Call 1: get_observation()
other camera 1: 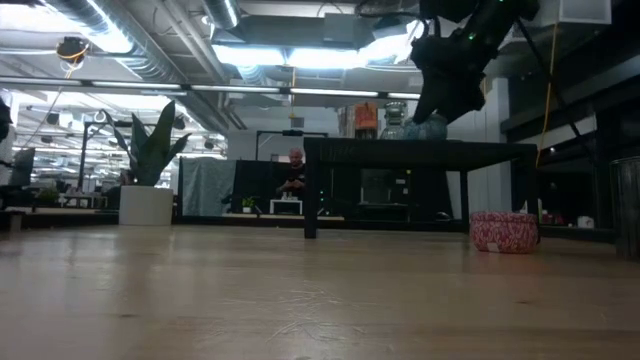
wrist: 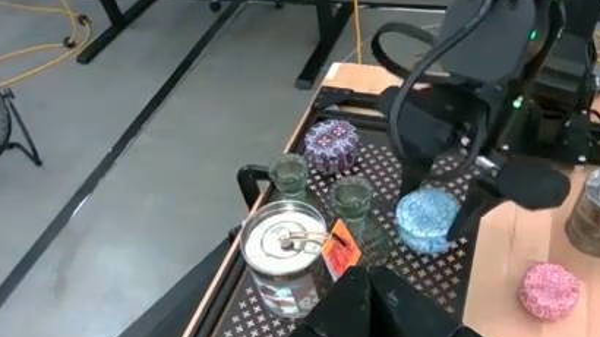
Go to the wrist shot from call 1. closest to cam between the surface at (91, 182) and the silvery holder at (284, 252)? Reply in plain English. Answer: The silvery holder at (284, 252), by the look of it.
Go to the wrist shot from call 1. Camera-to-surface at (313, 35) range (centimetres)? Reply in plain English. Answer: Estimated at 262 cm.
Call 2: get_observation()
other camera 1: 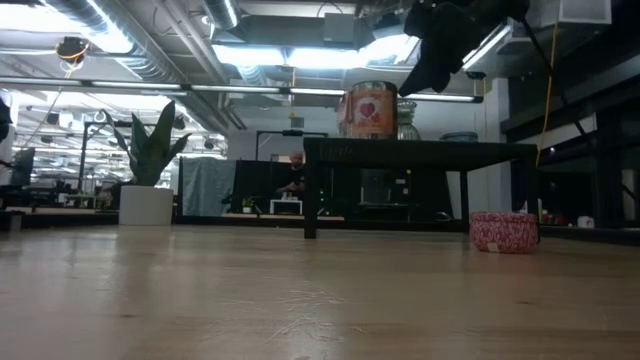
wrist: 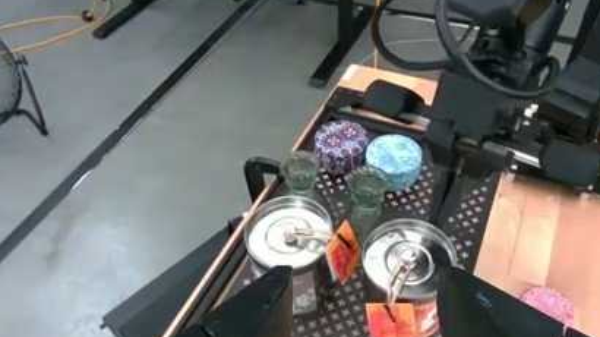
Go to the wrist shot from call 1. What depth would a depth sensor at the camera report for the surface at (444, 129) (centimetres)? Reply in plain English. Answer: Close to 36 cm.
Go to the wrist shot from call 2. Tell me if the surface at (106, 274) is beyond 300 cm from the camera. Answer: No.
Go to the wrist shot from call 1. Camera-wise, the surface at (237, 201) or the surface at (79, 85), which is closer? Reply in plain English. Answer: The nearer one is the surface at (237, 201).
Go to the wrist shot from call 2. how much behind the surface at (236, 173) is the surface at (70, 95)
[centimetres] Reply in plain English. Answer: By about 45 cm.
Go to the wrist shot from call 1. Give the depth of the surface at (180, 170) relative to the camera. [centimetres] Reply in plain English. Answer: The surface at (180, 170) sits about 203 cm away.
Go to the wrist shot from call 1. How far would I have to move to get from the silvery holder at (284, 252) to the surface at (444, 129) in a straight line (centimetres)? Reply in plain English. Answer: My estimate is 16 cm.
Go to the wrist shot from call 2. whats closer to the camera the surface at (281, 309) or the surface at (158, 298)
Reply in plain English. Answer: The surface at (281, 309) is the nearer one.
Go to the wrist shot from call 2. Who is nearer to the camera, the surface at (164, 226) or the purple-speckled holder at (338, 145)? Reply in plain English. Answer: It's the purple-speckled holder at (338, 145).
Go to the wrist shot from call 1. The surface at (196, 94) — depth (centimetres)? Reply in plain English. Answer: That's 241 cm.
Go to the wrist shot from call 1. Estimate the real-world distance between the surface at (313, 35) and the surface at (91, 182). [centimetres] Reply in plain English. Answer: Looks like 136 cm.
